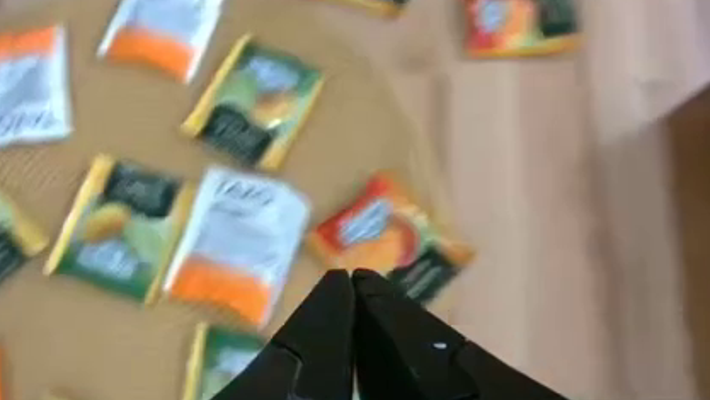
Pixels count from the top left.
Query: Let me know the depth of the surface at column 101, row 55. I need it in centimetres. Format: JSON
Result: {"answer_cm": 35.0}
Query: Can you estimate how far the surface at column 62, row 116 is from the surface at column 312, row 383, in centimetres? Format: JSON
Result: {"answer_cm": 32.5}
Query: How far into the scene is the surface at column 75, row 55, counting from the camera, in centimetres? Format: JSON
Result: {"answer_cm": 34.8}
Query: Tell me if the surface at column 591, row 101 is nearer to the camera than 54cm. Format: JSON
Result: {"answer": true}
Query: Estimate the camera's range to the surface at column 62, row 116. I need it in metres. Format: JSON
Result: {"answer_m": 0.328}
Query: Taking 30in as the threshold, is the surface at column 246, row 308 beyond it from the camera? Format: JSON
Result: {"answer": false}
